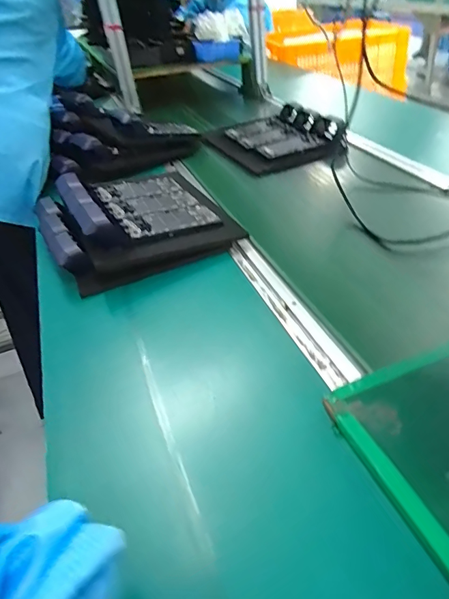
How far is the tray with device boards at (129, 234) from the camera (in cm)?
76.4
